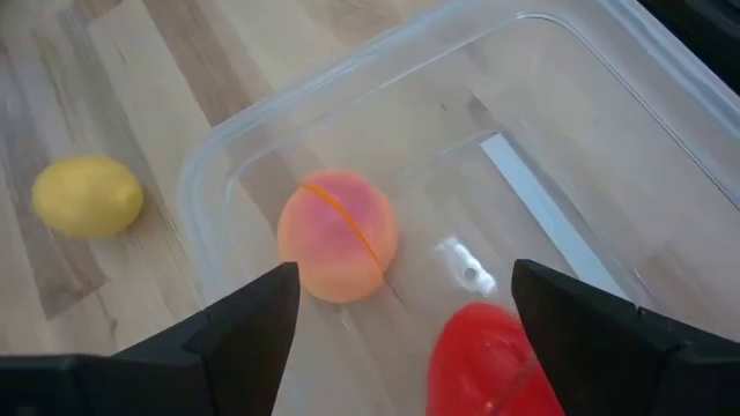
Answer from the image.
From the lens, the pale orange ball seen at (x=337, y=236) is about 0.143 m away.
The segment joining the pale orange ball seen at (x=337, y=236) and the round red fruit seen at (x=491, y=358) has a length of 0.068 m.
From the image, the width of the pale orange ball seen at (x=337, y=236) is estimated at 0.048 m.
